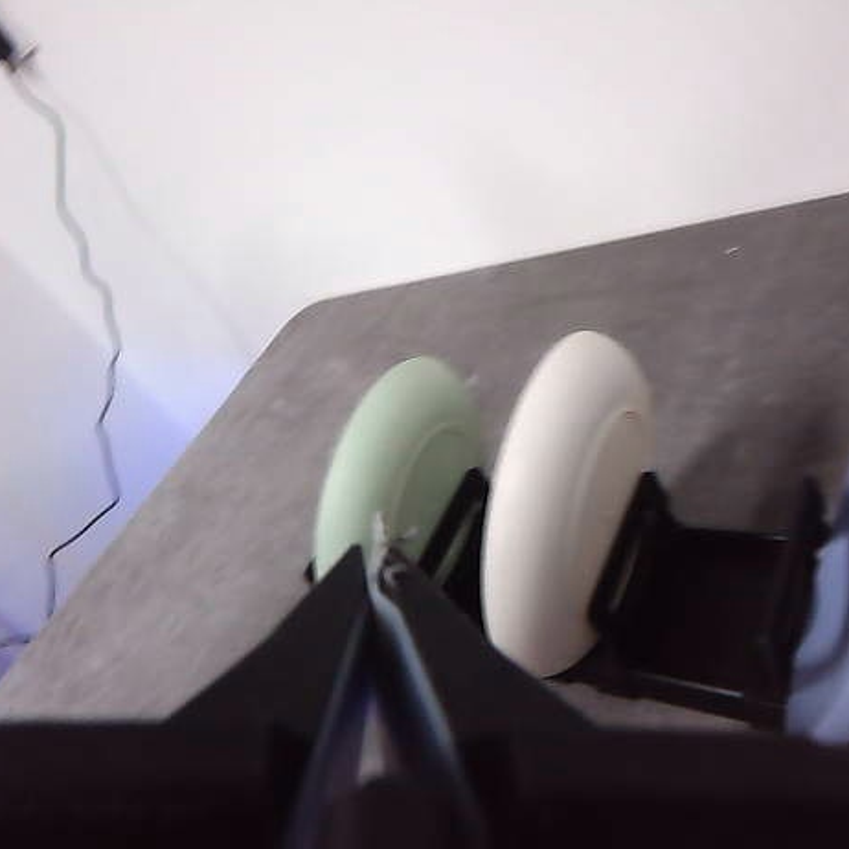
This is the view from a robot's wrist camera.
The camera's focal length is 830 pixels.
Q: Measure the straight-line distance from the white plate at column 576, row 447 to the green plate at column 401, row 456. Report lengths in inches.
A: 5 inches
